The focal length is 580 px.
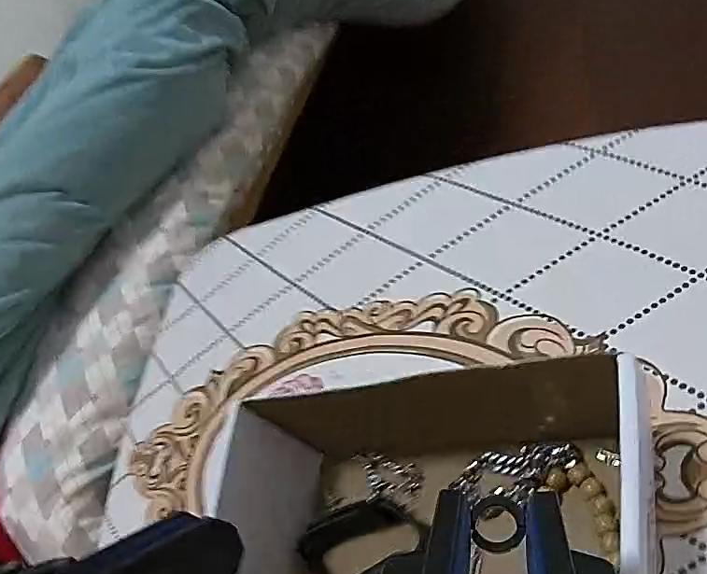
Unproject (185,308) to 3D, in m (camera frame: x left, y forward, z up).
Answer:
(0.146, 0.481, -0.015)

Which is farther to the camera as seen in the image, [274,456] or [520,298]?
[520,298]

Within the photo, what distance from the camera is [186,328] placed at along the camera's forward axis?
46.3cm

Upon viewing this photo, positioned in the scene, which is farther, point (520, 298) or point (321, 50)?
point (321, 50)

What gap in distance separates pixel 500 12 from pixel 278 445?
1506 millimetres

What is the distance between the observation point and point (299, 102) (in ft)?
2.633

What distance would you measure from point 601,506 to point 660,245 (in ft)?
0.468

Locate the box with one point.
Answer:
(637, 466)

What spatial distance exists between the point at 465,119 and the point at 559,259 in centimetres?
98.0

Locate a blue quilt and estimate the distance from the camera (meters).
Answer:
(175, 83), 0.568 meters

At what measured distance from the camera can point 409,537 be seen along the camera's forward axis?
0.823ft

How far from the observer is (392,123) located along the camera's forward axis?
1338 millimetres

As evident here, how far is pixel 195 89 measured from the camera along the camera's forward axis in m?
0.597

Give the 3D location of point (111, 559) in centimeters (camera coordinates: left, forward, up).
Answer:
(7.2, 13.8, -7.1)

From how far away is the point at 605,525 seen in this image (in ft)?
0.648

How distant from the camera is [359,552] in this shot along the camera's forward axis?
0.855ft

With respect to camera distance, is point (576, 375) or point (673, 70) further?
point (673, 70)

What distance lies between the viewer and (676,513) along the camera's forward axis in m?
0.190

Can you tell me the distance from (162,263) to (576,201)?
0.394 metres

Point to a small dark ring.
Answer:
(499, 528)
